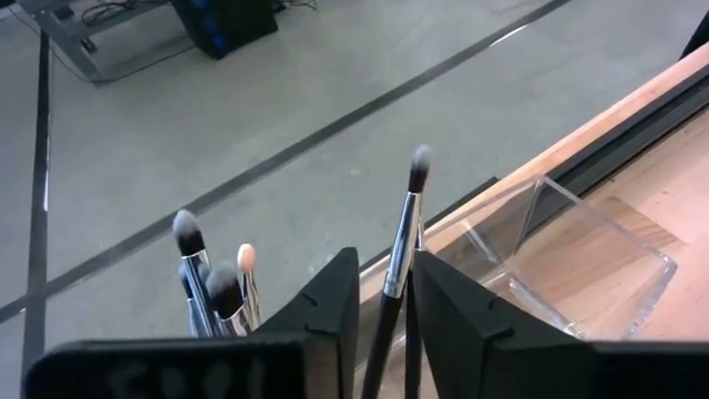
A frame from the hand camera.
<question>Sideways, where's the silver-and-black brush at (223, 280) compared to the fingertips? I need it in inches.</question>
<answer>1.8in to the left</answer>
